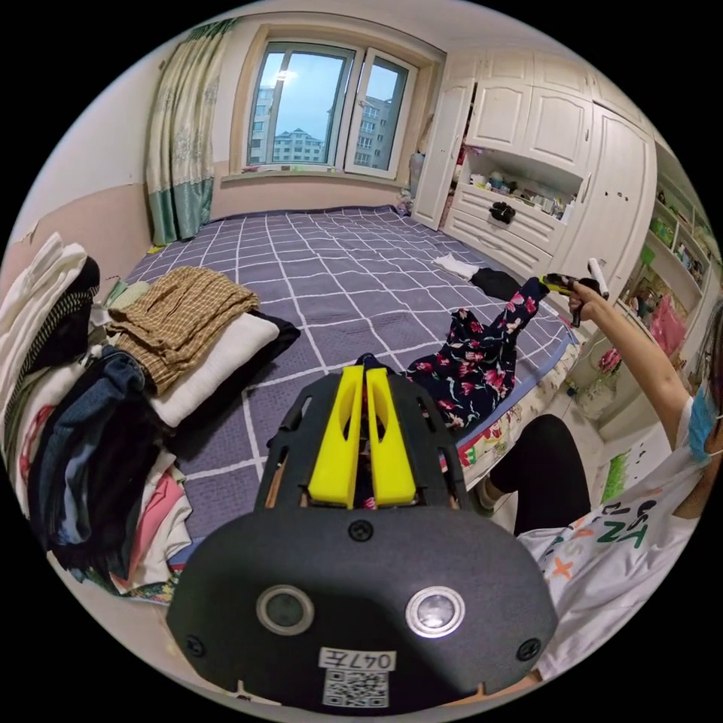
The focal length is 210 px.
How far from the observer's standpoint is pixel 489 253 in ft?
4.079

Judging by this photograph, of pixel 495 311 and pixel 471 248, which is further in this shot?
pixel 471 248

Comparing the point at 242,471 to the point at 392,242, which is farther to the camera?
the point at 392,242

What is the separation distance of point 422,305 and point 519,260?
101.6 centimetres

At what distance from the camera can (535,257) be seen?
0.980 metres

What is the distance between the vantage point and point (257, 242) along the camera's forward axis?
36.82 inches

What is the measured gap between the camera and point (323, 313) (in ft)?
1.907

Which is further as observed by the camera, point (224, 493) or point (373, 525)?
point (224, 493)

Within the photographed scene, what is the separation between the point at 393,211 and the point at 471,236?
835 mm

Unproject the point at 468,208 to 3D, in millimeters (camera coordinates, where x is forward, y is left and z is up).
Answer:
(1232, -784, 1204)

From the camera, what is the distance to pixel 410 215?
5.560 ft

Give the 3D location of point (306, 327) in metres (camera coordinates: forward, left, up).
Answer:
(0.530, 0.151, 0.103)

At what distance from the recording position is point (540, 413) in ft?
1.683

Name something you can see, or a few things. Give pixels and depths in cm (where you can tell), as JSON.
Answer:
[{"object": "folded tan checked garment", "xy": [187, 313], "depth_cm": 26.9}, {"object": "white wardrobe", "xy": [603, 187]}, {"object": "bed", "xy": [323, 279], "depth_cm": 72.7}, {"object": "floral dress", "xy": [474, 358]}]

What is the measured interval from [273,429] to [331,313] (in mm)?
366

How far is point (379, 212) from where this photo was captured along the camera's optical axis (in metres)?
1.676

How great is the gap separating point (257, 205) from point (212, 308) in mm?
1614

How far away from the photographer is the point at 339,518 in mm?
50
